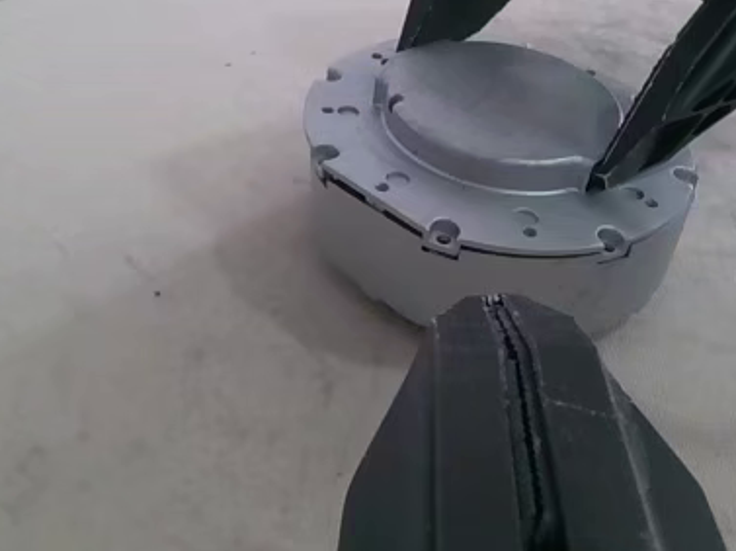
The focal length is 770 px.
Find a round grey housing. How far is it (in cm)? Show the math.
Position in the image: (453, 151)
Edge pixels: (313, 174), (693, 196)
Span in pixels = √((693 − 313)² + (196 − 174)²) = 381 px
True span ≈ 8.5 cm
Depth = focal length × true span ÷ span in pixels = 770 × 8.5 ÷ 381 = 17.2 cm
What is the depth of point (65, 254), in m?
0.18
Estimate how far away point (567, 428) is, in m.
0.07
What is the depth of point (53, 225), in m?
0.19
